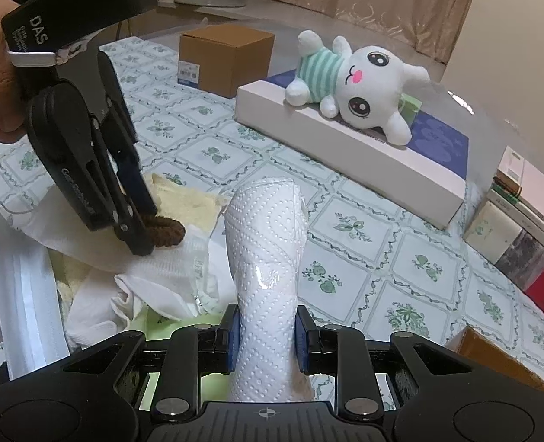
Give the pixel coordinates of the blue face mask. The camera can't see the blue face mask from here.
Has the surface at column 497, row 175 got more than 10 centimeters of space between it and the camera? Yes.
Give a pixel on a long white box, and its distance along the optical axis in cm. column 349, row 152, 42.2 centimeters
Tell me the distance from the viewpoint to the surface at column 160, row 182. 36.0 centimeters.
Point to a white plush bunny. column 358, row 83
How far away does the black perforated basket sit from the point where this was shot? I don't see a black perforated basket.
